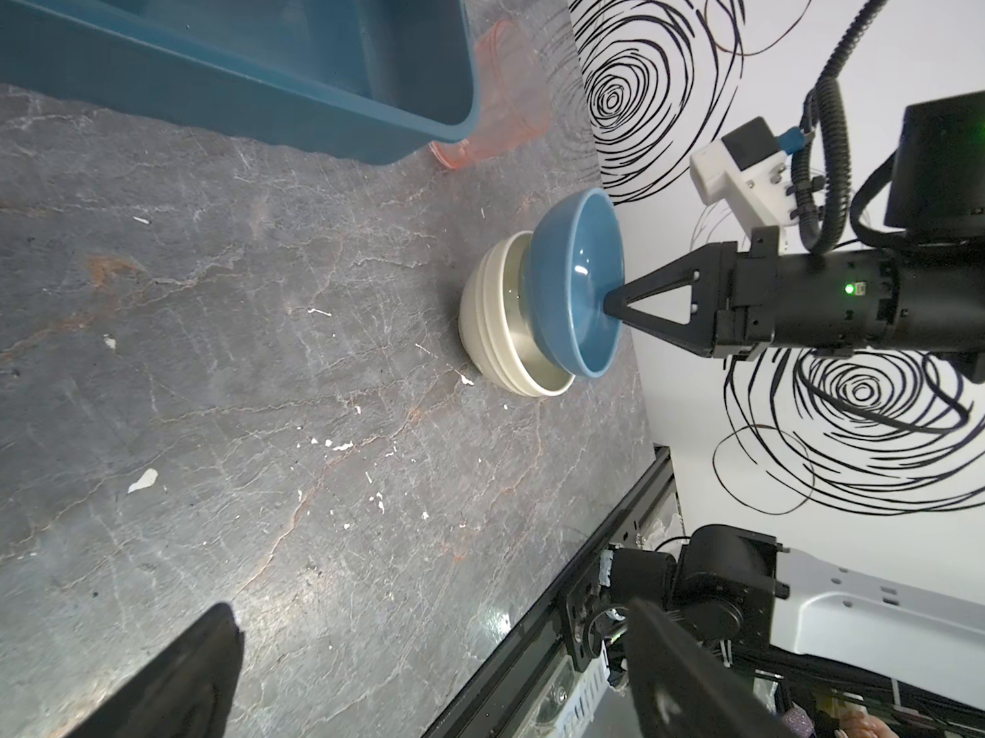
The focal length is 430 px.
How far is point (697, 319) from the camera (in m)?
0.292
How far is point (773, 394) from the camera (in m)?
0.595
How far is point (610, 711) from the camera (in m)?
0.430
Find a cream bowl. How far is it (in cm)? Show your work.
Position in the image: (489, 316)
Opposite edges: (486, 253), (529, 396)
Apparent span = √((529 - 486)² + (396 - 253)²) = 149 px
Actual span ≈ 9.7 cm
Distance = focal length × actual span / apparent span = 430 × 9.7 / 149 = 28.0 cm
